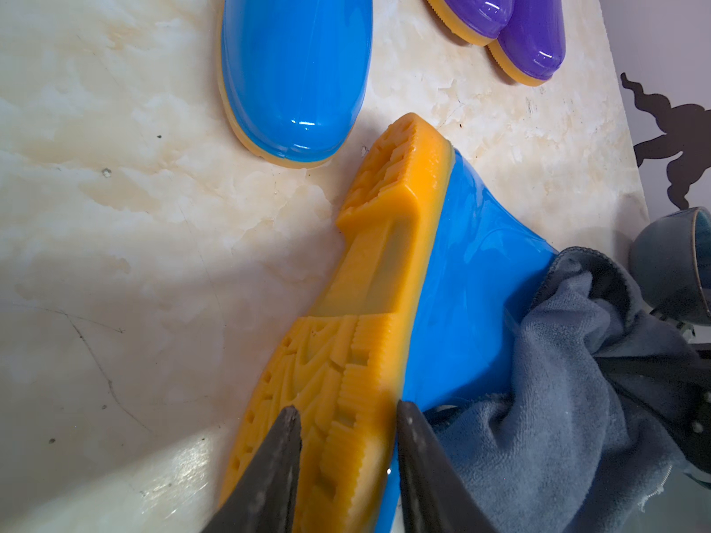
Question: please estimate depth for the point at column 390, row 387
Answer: Around 9.7 centimetres.

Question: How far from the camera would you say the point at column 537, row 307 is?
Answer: Around 20.4 centimetres.

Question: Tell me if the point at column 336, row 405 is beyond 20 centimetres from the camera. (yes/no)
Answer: No.

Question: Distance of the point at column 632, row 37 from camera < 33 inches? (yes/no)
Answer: Yes.

